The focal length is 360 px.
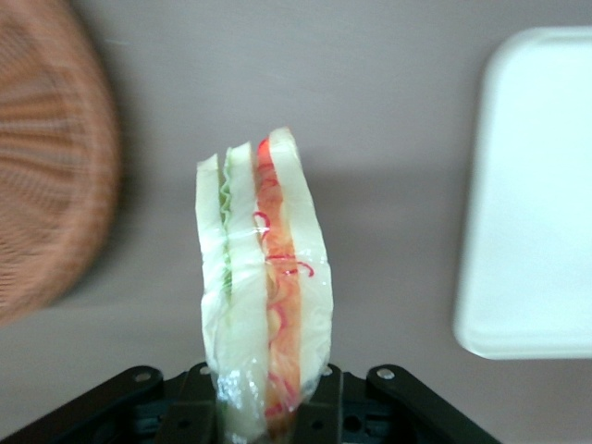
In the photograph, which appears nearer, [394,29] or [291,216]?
[291,216]

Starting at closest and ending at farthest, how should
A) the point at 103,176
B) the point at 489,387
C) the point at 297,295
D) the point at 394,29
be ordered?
the point at 297,295 < the point at 103,176 < the point at 394,29 < the point at 489,387

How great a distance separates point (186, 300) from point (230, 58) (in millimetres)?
202

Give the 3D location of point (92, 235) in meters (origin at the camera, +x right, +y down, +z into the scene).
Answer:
(-0.141, 0.006, 0.244)

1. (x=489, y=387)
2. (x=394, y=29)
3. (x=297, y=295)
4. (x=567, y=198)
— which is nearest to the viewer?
(x=297, y=295)

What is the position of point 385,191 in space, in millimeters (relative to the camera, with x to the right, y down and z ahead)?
(70, -29, 289)

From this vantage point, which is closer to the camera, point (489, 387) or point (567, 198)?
point (567, 198)

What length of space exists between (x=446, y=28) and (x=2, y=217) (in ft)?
1.20

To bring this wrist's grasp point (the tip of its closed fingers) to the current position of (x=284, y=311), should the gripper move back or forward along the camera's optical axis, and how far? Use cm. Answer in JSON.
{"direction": "back", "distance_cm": 6.4}

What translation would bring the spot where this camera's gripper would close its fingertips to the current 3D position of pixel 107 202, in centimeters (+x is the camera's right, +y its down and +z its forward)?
(-11.6, -6.9, 7.6)

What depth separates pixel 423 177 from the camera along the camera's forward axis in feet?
0.94

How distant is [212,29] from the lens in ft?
0.83

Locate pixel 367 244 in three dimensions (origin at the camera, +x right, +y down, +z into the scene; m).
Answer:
(0.058, 0.015, 0.303)

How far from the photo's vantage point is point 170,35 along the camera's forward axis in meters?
0.25

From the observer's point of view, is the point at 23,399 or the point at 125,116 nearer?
the point at 125,116

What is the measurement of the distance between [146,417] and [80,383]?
0.31m

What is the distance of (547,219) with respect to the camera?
0.968ft

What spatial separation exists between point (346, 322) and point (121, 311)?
0.664 ft

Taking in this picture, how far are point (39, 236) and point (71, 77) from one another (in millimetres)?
138

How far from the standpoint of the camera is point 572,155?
279 millimetres

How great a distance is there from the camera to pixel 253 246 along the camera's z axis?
0.352 ft

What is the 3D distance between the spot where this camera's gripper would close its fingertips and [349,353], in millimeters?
194

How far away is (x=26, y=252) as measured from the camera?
0.944 ft

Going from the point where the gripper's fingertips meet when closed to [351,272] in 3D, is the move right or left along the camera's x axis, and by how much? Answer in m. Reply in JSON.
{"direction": "right", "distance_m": 0.058}

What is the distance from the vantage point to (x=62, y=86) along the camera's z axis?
0.25 meters

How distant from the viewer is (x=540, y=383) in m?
0.35

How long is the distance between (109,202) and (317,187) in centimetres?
15.1
